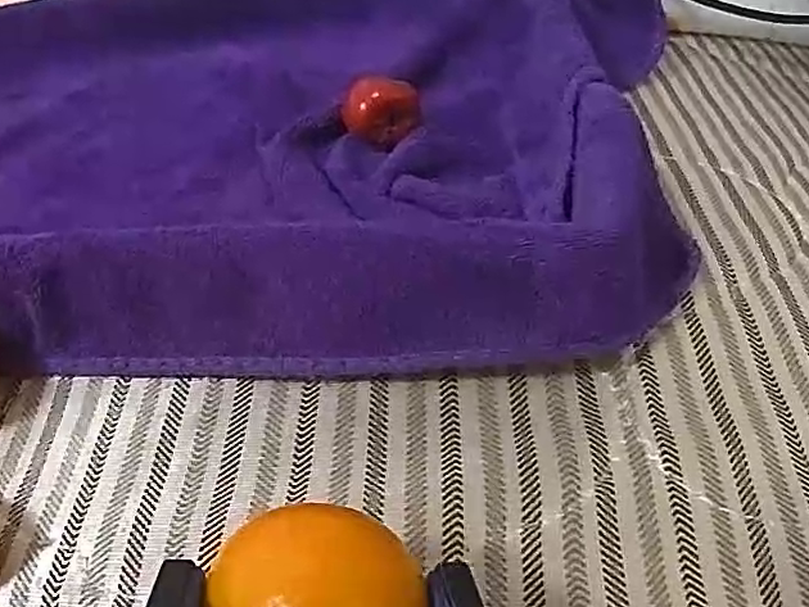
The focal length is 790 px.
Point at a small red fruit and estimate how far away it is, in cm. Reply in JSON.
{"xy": [380, 109], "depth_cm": 23.3}
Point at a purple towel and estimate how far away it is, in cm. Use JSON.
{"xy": [145, 190], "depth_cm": 24.5}
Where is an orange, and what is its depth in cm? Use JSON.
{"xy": [316, 601], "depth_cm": 10.2}
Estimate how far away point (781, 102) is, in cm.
26.2
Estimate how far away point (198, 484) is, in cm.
16.7
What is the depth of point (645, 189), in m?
0.170
